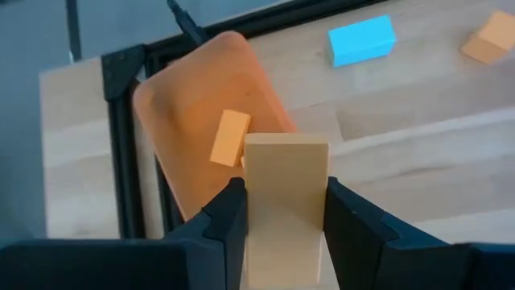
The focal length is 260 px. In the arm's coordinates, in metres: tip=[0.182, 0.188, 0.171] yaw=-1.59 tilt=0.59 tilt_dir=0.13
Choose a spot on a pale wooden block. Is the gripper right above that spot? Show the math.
Pale wooden block: at (286, 205)
Where the gripper would land: (283, 193)
Gap right in the image ≈ 0.001 m
Gap up in the image ≈ -0.005 m
Image right, in the arm's axes = (cos(yaw), sin(yaw)) = (cos(-1.59), sin(-1.59)) = (-0.019, -1.000)
Image up, in the arm's axes = (-sin(yaw), cos(yaw)) = (1.000, -0.019)
Move = gap right × image right + gap up × image up = 0.001 × (-0.019, -1.000) + (-0.005) × (1.000, -0.019) = (-0.005, -0.001) m
New position = tip + move = (0.182, 0.188) + (-0.005, -0.001) = (0.177, 0.187) m
Distance to move = √((-0.005)² + (-0.001)²) = 0.005 m
Lined up (within 0.02 m)? 0.005 < 0.02, so yes
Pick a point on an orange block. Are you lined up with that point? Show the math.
Orange block: at (229, 137)
Where the gripper would land: (283, 193)
Gap right in the image ≈ -0.060 m
Gap up in the image ≈ 0.072 m
Image right, in the arm's axes = (cos(yaw), sin(yaw)) = (cos(-1.59), sin(-1.59)) = (-0.019, -1.000)
Image up, in the arm's axes = (-sin(yaw), cos(yaw)) = (1.000, -0.019)
Move = gap right × image right + gap up × image up = -0.060 × (-0.019, -1.000) + 0.072 × (1.000, -0.019) = (0.073, 0.059) m
New position = tip + move = (0.182, 0.188) + (0.073, 0.059) = (0.255, 0.247) m
Distance to move = √(0.073² + 0.059²) = 0.094 m
Lined up (within 0.02 m)? 0.094 ≥ 0.02, so no
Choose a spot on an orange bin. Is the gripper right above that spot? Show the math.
Orange bin: at (202, 105)
Where the gripper would land: (283, 193)
Gap right in the image ≈ -0.098 m
Gap up in the image ≈ 0.117 m
Image right, in the arm's axes = (cos(yaw), sin(yaw)) = (cos(-1.59), sin(-1.59)) = (-0.019, -1.000)
Image up, in the arm's axes = (-sin(yaw), cos(yaw)) = (1.000, -0.019)
Move = gap right × image right + gap up × image up = -0.098 × (-0.019, -1.000) + 0.117 × (1.000, -0.019) = (0.119, 0.096) m
New position = tip + move = (0.182, 0.188) + (0.119, 0.096) = (0.301, 0.284) m
Distance to move = √(0.119² + 0.096²) = 0.153 m
Lined up (within 0.02 m)? 0.153 ≥ 0.02, so no
